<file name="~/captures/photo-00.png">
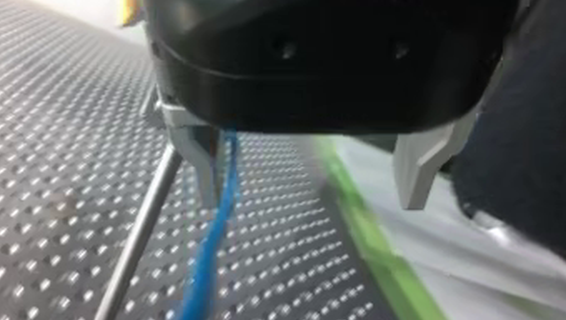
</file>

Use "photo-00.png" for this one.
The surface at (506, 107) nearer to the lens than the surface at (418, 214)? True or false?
False.
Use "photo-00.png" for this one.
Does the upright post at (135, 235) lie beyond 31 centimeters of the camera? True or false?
False.
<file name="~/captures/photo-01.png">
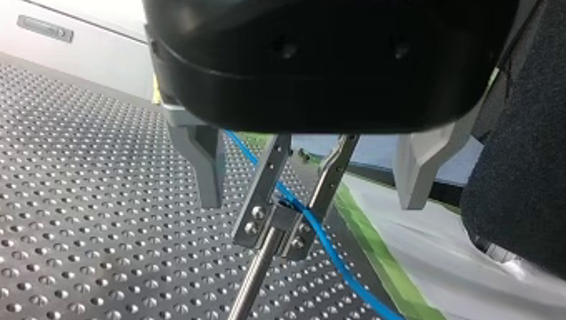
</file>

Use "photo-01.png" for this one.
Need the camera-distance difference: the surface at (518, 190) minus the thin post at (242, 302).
The gap is 59.7 centimeters.
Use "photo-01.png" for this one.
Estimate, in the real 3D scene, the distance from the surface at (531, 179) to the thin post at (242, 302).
Around 70.5 centimeters, point to point.
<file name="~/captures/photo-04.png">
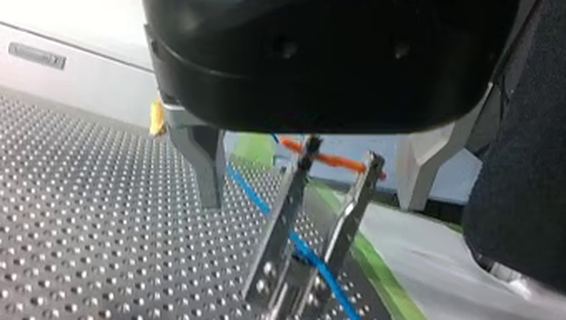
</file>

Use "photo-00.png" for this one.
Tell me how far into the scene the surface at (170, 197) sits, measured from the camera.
Close to 36.5 centimeters.
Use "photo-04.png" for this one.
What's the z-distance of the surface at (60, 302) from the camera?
Close to 30.7 centimeters.
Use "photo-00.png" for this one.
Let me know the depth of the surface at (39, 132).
I'd estimate 36.9 centimeters.
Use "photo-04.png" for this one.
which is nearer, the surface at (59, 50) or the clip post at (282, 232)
The clip post at (282, 232) is in front.
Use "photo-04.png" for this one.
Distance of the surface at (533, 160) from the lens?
Close to 78.0 centimeters.
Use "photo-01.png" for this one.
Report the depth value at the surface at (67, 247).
33.2 centimeters or so.
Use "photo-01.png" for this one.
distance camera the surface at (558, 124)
76.2 centimeters or so.
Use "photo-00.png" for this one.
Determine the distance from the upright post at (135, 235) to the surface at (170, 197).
Somewhere around 17.2 centimeters.
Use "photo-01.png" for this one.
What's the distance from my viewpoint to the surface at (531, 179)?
Around 78.3 centimeters.
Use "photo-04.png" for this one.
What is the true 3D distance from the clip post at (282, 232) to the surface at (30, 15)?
My estimate is 120.3 centimeters.
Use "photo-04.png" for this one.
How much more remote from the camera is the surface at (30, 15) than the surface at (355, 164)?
The surface at (30, 15) is 99.0 centimeters farther back.
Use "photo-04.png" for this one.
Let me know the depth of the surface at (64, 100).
About 119.2 centimeters from the camera.
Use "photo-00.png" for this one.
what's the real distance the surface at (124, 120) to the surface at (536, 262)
About 56.9 centimeters, straight-line.
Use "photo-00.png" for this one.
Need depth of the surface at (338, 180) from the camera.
It's roughly 58.2 centimeters from the lens.
